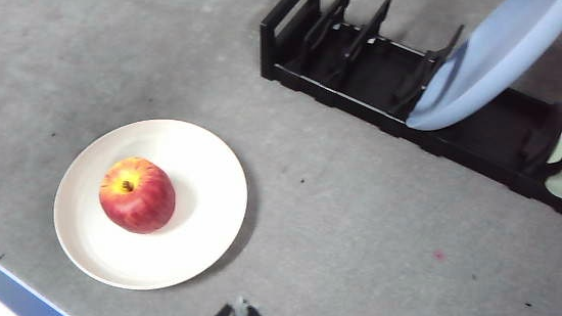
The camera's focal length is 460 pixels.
From this photo, how wide is the apple near (136, 193)?
(A) 153 millimetres
(B) 73 millimetres
B
depth of the apple near (136, 193)
(A) 433 millimetres
(B) 195 millimetres
(C) 131 millimetres
(D) 291 millimetres
A
